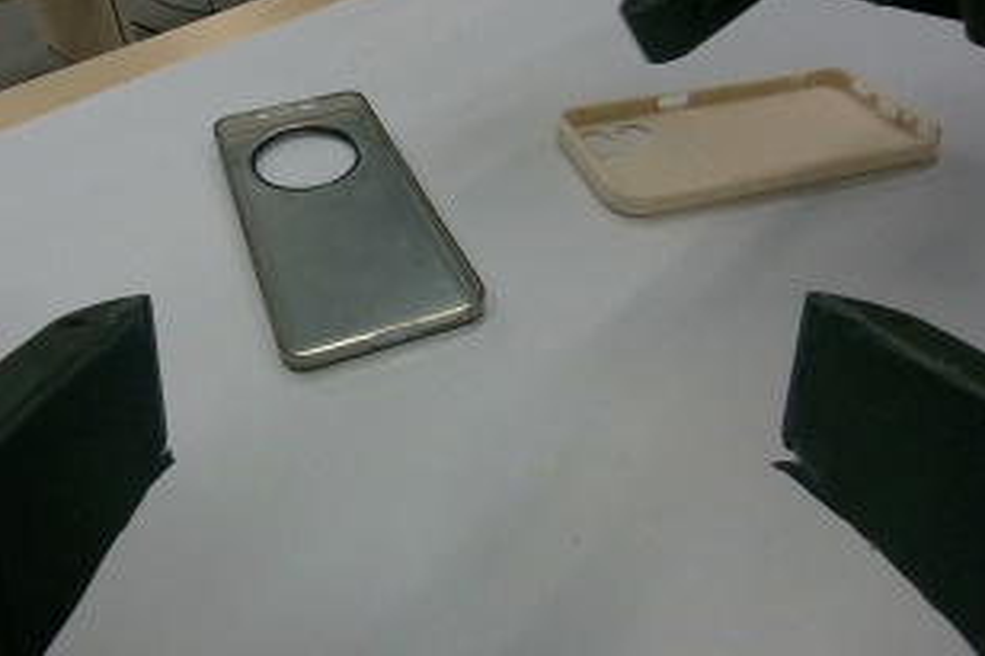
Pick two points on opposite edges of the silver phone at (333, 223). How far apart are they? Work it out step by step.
Real span: about 8.0 cm
Endpoints: (251, 248), (423, 197)
Span in pixels = sqrt((423 - 251)^2 + (248 - 197)^2) = 179 px
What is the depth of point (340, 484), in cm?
21.1
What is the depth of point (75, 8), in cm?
169.8
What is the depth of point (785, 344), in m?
0.249
